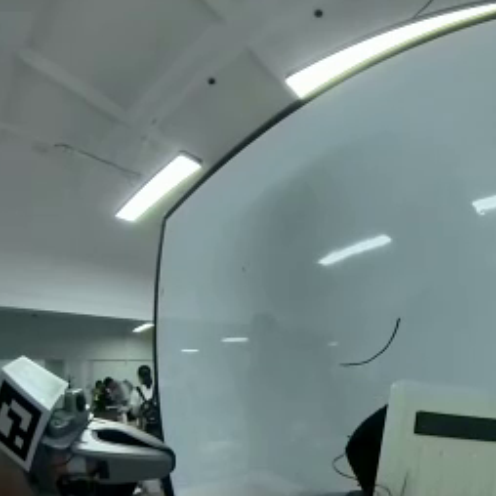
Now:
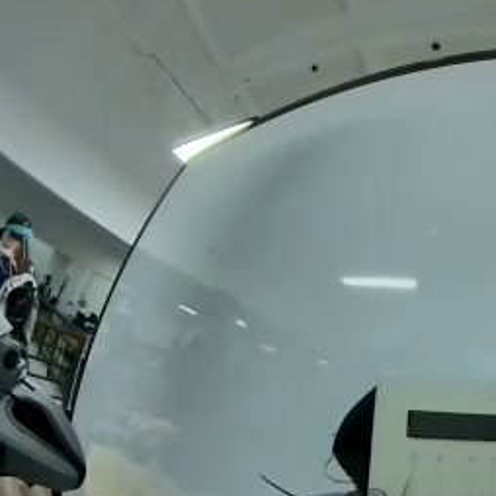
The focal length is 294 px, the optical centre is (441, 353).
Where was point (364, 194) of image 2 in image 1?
[336, 194]
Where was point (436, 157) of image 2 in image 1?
[369, 156]
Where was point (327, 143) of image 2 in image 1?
[291, 166]
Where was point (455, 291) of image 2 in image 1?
[406, 230]
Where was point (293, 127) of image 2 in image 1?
[256, 159]
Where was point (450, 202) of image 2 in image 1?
[386, 183]
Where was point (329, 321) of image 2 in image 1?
[348, 270]
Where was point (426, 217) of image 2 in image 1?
[377, 196]
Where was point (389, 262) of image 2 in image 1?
[368, 228]
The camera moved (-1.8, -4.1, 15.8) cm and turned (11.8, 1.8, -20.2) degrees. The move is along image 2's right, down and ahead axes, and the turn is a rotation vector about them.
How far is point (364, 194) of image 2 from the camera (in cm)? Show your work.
Match in image 1: (336, 194)
Lens distortion: too large to triangulate
Depth by eye ~ 21.0 cm
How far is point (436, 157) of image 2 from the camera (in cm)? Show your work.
Match in image 1: (369, 156)
Lens distortion: too large to triangulate
Depth by eye ~ 20.1 cm
